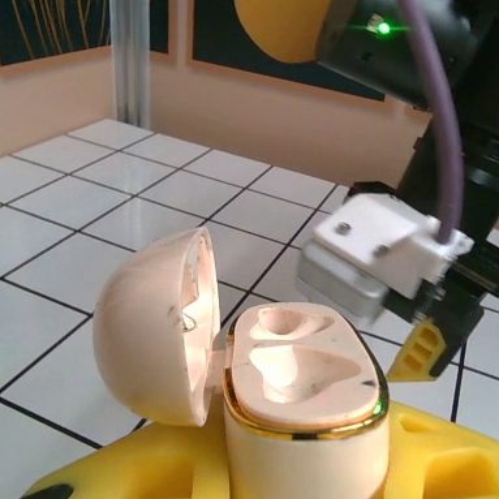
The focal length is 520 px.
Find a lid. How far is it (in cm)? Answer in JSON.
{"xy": [156, 312], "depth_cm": 7.4}
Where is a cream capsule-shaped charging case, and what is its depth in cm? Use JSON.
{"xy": [299, 379], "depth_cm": 7.6}
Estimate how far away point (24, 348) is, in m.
0.392
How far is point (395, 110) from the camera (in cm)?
72.2
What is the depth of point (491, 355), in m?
0.457
